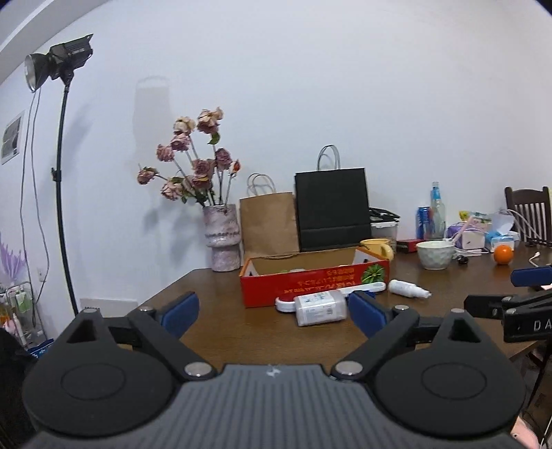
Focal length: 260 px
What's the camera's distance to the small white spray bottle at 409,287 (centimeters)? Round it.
Roughly 46 cm.
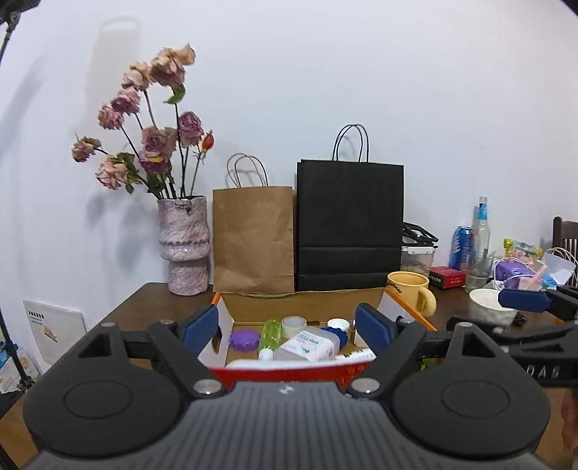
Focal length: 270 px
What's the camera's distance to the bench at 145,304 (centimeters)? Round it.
Roughly 56 cm.
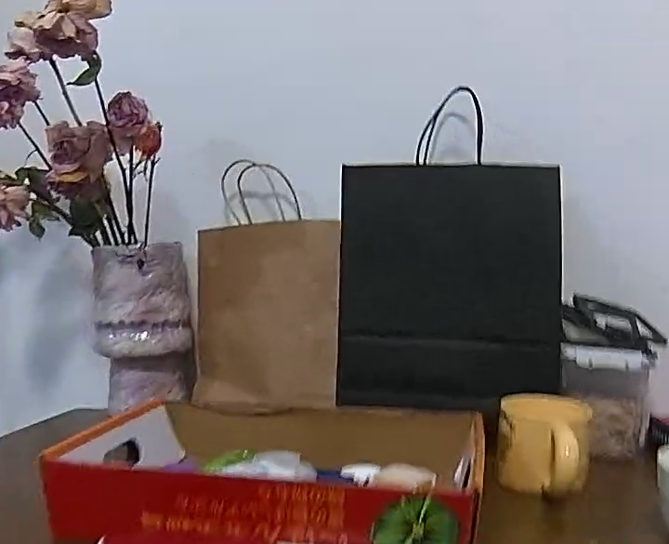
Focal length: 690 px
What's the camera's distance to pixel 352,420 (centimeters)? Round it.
Roughly 65 cm.
